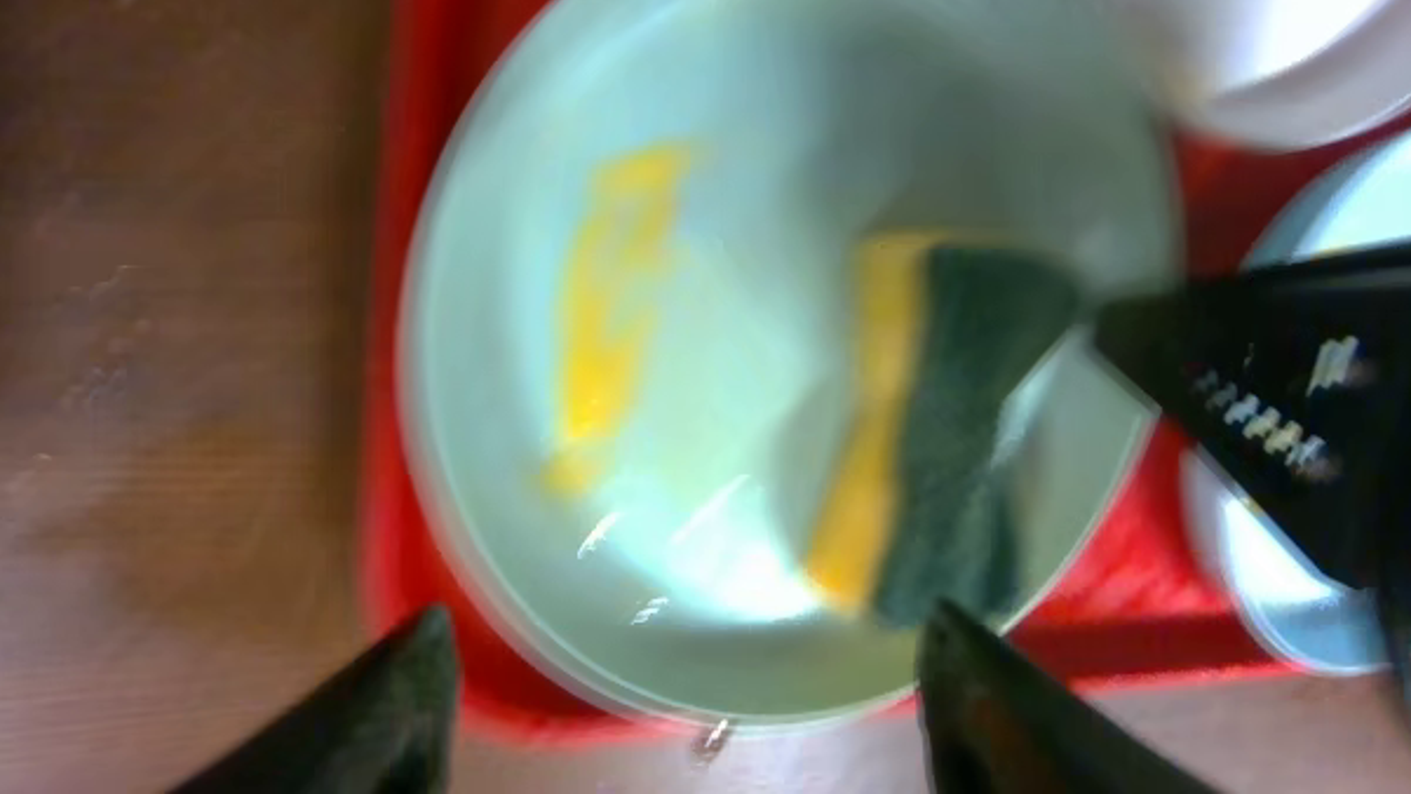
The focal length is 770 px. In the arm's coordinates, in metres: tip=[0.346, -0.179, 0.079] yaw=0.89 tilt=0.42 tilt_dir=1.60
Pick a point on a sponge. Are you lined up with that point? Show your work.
Sponge: at (968, 308)
Where the gripper would land: (568, 454)
Offset right in the image ≈ 0.083 m
Offset up in the image ≈ 0.035 m
Image right, in the arm's axes = (cos(yaw), sin(yaw)) = (cos(0.89), sin(0.89)) = (0.629, 0.777)
Image up, in the arm's axes = (-sin(yaw), cos(yaw)) = (-0.777, 0.629)
Move = offset right × image right + offset up × image up = 0.083 × (0.629, 0.777) + 0.035 × (-0.777, 0.629) = (0.025, 0.087) m
Target = tip + move = (0.346, -0.179) + (0.025, 0.087) = (0.371, -0.092) m
Length of the move = √(0.025² + 0.087²) = 0.091 m
Lined up (within 0.02 m)? 0.091 ≥ 0.02, so no
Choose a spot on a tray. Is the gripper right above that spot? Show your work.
Tray: at (1130, 626)
Where the gripper would land: (568, 454)
Offset right in the image ≈ 0.183 m
Offset up in the image ≈ -0.075 m
Image right, in the arm's axes = (cos(yaw), sin(yaw)) = (cos(0.89), sin(0.89)) = (0.629, 0.777)
Image up, in the arm's axes = (-sin(yaw), cos(yaw)) = (-0.777, 0.629)
Move = offset right × image right + offset up × image up = 0.183 × (0.629, 0.777) + (-0.075) × (-0.777, 0.629) = (0.173, 0.095) m
Target = tip + move = (0.346, -0.179) + (0.173, 0.095) = (0.519, -0.084) m
Length of the move = √(0.173² + 0.095²) = 0.197 m
Lined up (within 0.02 m)? 0.197 ≥ 0.02, so no
